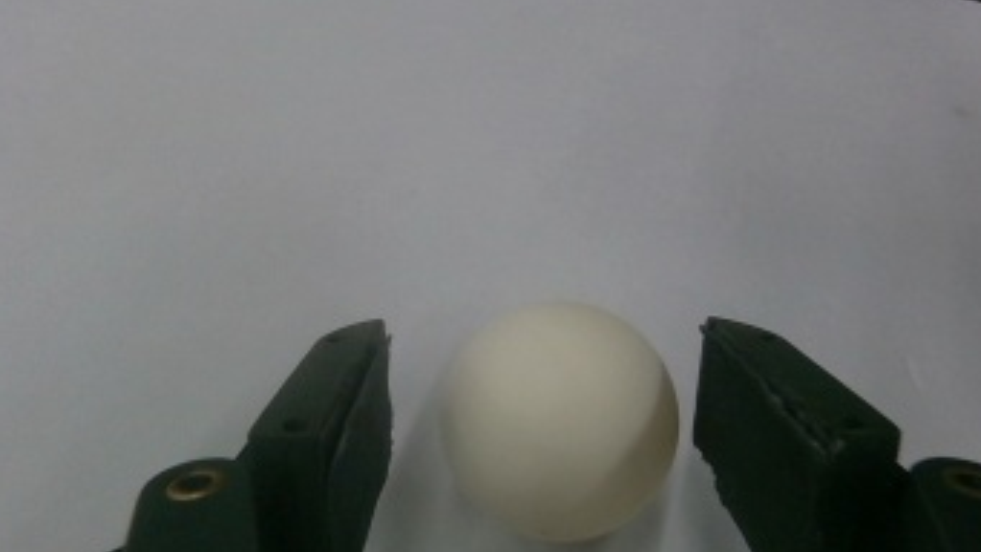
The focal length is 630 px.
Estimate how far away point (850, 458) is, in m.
0.067
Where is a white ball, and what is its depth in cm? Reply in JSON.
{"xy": [556, 401], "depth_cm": 9.5}
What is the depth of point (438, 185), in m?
0.173
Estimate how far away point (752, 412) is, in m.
0.082
